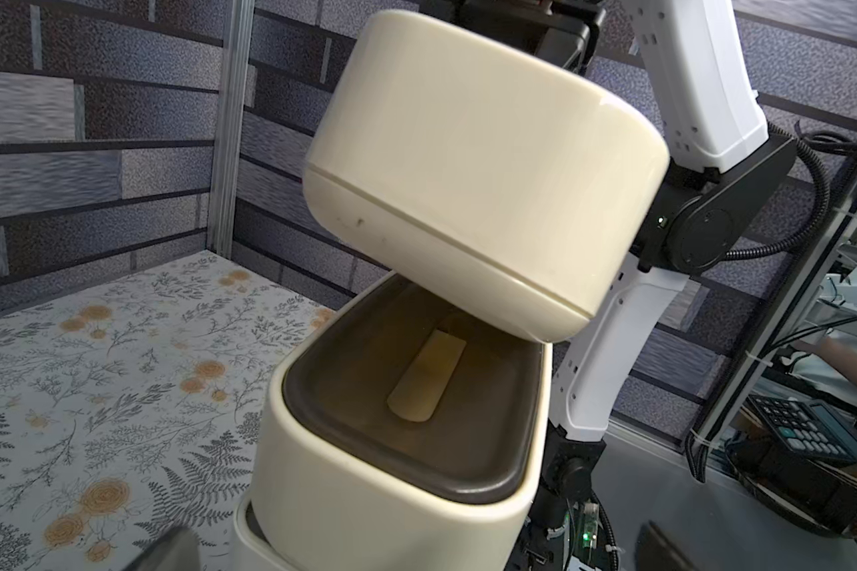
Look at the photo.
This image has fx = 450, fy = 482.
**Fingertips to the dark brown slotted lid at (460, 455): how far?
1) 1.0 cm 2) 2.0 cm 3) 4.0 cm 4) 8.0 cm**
4) 8.0 cm

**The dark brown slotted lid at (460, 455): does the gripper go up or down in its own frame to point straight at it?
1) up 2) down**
2) down

